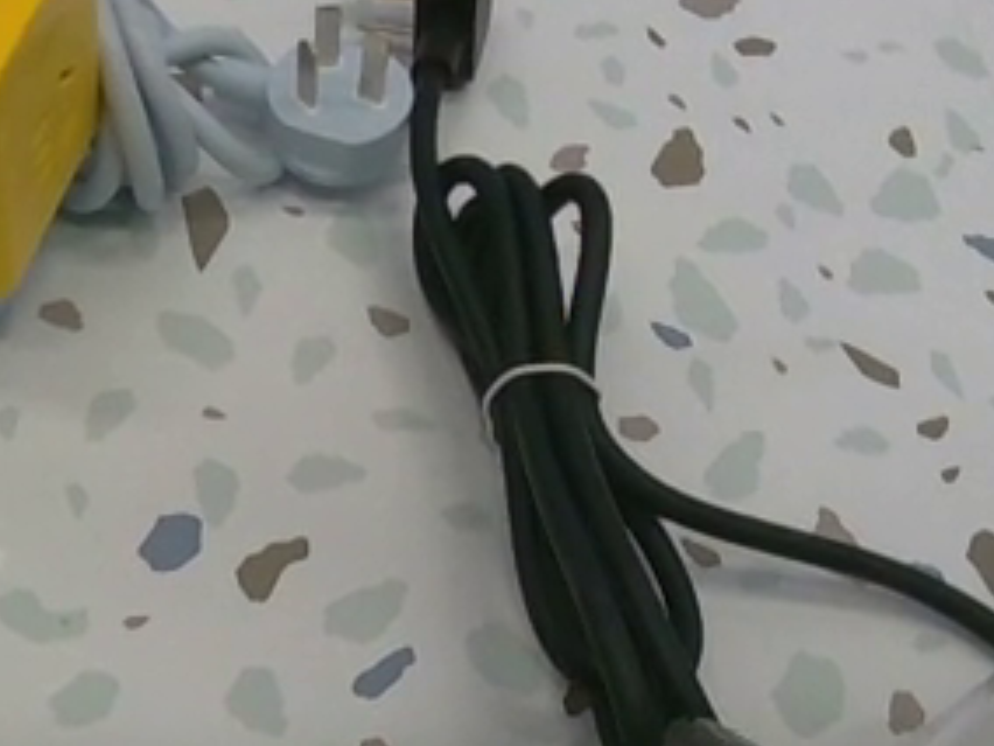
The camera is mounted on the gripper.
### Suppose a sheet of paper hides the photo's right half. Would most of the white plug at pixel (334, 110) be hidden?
No

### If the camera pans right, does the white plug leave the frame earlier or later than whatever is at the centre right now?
Earlier

